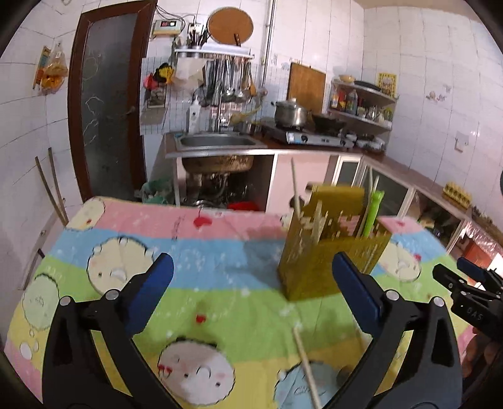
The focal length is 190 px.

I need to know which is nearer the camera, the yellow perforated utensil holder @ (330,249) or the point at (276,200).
The yellow perforated utensil holder @ (330,249)
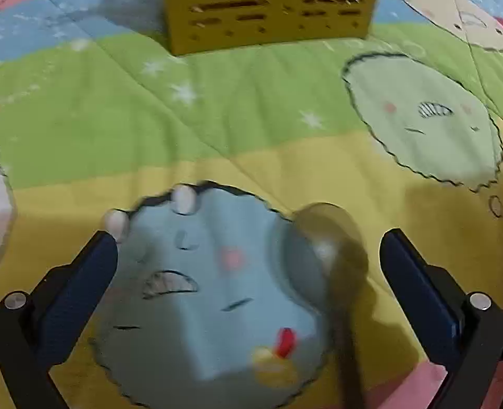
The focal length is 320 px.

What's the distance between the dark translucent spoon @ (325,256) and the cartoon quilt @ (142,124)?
~11.0 centimetres
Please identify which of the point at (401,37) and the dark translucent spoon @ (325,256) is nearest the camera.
The dark translucent spoon @ (325,256)
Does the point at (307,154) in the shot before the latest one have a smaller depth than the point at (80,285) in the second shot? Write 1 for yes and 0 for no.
0
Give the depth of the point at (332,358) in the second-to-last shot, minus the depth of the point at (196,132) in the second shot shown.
2.7 centimetres
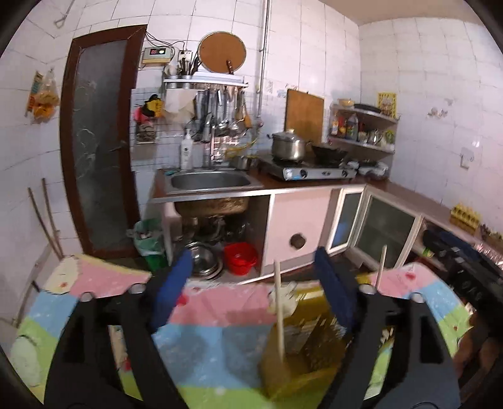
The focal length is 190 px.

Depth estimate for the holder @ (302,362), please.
~21.5 centimetres
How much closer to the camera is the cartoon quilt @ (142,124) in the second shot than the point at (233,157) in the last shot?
128.0 centimetres
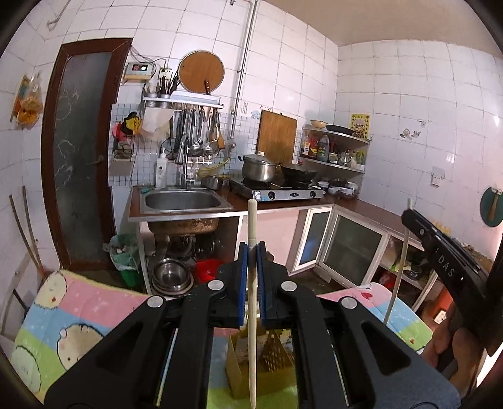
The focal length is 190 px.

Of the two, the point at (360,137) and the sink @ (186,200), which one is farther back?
The point at (360,137)
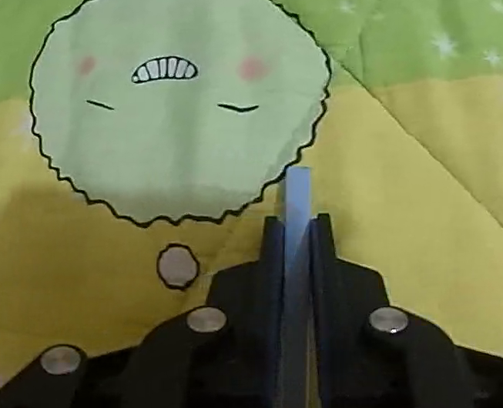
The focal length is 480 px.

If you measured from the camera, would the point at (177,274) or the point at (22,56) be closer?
The point at (177,274)
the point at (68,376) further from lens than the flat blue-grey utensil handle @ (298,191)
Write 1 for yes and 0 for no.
0
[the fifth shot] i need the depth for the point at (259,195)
~14.0 centimetres
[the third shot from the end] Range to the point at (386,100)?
~151.7 centimetres
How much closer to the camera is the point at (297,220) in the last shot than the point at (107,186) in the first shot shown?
117.0 centimetres
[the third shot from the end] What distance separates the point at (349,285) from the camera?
~7.9 centimetres
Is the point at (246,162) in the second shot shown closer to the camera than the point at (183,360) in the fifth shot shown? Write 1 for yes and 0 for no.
0
